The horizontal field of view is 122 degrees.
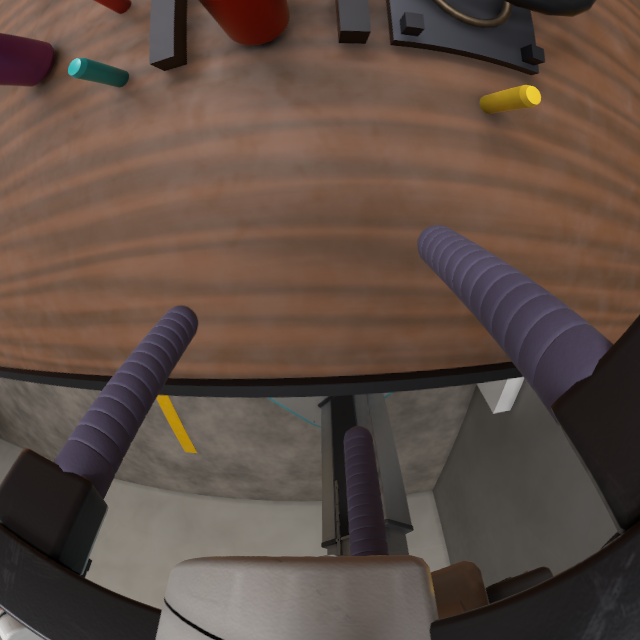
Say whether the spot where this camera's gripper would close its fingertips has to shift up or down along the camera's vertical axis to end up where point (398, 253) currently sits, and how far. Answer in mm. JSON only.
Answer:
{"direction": "up", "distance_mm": 78}

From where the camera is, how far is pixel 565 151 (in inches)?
8.82

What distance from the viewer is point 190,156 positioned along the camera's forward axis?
0.796 ft

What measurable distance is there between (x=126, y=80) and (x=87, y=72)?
63 mm

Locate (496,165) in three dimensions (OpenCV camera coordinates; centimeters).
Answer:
(18.1, -15.9, 24.3)

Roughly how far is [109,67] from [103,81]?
1.5 cm

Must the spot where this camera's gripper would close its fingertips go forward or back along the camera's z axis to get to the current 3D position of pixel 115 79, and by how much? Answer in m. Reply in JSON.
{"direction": "forward", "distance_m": 0.035}

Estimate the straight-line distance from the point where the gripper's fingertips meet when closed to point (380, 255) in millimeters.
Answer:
183

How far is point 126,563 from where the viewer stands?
1511 millimetres

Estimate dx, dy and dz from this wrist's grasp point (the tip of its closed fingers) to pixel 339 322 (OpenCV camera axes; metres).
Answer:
(0.020, -0.007, 0.194)

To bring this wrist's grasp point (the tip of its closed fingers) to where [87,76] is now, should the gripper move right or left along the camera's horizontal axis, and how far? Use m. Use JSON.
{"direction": "left", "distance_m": 0.203}

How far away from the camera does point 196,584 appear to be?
0.030 metres

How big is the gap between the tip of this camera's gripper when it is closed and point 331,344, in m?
0.210

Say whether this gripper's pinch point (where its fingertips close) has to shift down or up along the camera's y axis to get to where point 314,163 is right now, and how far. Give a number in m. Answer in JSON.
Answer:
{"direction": "up", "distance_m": 0.154}

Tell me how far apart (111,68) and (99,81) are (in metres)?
0.017

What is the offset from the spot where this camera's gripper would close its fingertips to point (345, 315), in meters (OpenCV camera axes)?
(0.026, -0.015, 0.190)

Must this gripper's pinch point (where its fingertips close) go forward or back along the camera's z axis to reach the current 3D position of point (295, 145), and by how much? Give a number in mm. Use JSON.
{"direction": "forward", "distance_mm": 102}

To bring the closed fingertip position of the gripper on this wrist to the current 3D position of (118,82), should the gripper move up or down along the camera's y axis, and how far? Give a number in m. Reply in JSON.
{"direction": "up", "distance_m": 0.246}

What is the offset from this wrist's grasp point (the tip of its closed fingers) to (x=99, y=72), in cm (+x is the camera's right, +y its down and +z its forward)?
(-19.8, -23.1, 0.9)

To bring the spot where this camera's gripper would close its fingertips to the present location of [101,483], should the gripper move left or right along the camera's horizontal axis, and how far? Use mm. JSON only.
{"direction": "left", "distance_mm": 57}
